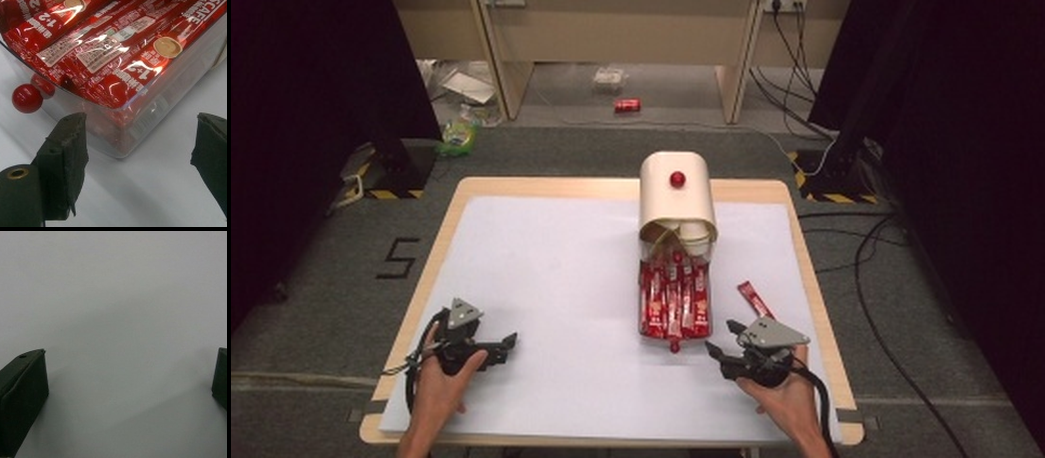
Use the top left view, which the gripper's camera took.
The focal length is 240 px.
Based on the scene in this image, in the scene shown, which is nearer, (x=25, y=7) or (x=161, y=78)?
(x=161, y=78)

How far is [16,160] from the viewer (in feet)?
0.48

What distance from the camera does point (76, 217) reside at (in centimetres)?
12.8

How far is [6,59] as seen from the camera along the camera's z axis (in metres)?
0.21

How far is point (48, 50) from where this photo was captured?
0.452ft

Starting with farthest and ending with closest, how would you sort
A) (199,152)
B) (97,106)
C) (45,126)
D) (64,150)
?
(45,126)
(97,106)
(199,152)
(64,150)

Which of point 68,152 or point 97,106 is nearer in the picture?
point 68,152

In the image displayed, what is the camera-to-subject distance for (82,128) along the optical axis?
0.291 ft

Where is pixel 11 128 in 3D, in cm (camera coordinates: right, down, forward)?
(-7.0, 1.0, 16.3)

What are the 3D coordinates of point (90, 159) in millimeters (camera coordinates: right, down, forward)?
(-15, 29, 151)

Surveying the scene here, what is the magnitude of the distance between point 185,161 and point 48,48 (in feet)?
0.36

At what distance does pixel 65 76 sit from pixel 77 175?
66 mm

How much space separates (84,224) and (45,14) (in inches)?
5.21

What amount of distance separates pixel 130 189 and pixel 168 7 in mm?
118

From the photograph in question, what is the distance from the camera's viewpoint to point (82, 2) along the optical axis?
163 mm

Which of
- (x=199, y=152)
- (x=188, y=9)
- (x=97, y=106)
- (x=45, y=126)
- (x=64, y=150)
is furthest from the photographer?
(x=45, y=126)

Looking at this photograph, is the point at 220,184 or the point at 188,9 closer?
the point at 220,184

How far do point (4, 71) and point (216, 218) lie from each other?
7.42 inches

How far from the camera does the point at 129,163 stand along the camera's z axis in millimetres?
150

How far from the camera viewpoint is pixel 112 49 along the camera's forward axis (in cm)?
13.3

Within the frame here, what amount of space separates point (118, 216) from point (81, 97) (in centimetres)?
6.8

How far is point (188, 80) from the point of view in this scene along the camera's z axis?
0.16 metres

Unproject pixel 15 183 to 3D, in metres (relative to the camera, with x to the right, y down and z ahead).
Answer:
(-0.026, 0.018, 0.062)
